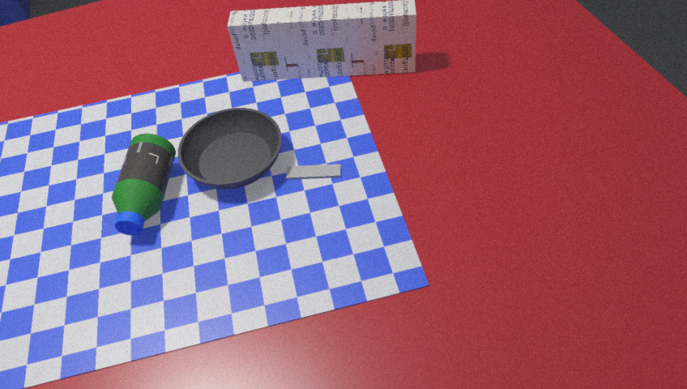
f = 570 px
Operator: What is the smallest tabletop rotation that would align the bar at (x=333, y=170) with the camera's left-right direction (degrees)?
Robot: 0°.
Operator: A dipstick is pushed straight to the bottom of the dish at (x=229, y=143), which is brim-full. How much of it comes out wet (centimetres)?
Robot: 2.7 centimeters.
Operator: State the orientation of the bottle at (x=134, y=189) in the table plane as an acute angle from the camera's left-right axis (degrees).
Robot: 89°.
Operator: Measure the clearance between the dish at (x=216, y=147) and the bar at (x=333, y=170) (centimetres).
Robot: 1.7 centimeters.
